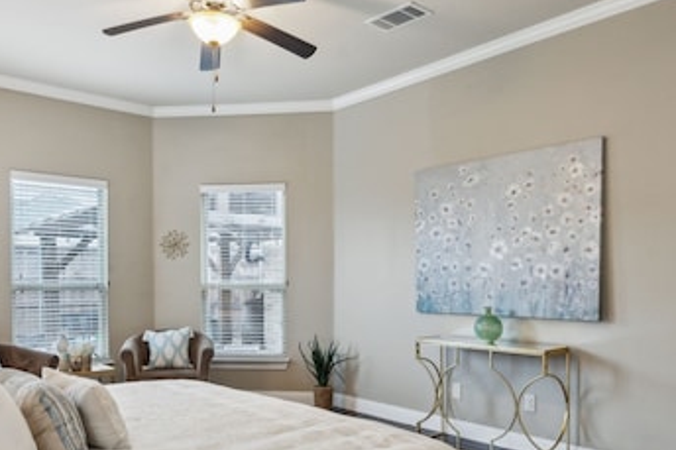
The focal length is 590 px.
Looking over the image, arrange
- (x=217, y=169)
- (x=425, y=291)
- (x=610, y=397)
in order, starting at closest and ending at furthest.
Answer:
(x=610, y=397) → (x=425, y=291) → (x=217, y=169)

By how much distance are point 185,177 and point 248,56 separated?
1.66 metres

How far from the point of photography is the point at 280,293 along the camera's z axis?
5.64m

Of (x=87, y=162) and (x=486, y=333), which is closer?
(x=486, y=333)

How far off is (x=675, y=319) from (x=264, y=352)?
340cm

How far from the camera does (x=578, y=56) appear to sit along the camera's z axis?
417 centimetres

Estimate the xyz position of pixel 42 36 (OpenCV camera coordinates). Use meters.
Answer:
(-2.07, -1.30, 4.06)

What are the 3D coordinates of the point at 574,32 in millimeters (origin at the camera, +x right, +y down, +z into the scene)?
(1533, -1240, 4186)

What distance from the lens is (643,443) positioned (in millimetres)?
3655

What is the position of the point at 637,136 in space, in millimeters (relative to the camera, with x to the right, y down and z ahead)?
(1823, -520, 3882)

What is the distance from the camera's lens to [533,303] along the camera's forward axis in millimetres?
4167

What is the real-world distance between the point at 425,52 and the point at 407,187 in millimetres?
1086

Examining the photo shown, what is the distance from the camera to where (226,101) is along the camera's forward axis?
5.66 meters

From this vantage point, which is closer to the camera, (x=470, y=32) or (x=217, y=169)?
(x=470, y=32)

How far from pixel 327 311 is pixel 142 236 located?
1.96 m

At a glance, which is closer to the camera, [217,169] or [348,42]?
[348,42]

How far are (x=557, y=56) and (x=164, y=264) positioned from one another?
380cm

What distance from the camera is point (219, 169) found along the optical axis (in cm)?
574

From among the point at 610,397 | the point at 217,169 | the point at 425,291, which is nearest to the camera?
the point at 610,397

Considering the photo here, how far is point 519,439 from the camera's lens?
4.22 m

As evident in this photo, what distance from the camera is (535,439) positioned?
413 cm

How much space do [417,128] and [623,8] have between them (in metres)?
1.66

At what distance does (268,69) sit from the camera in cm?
486
